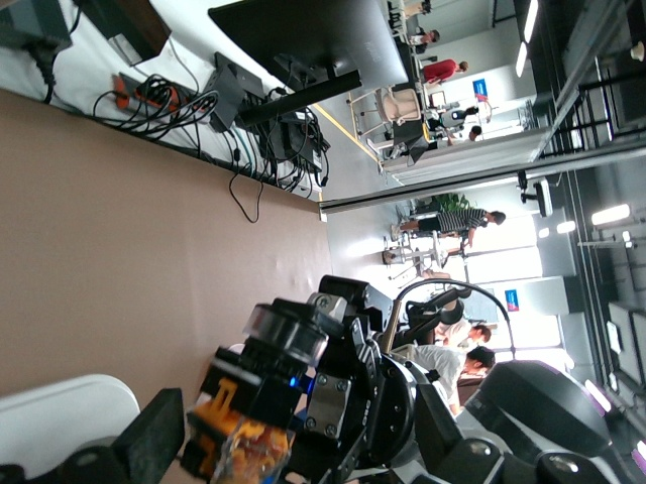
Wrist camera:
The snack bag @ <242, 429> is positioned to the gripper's left.
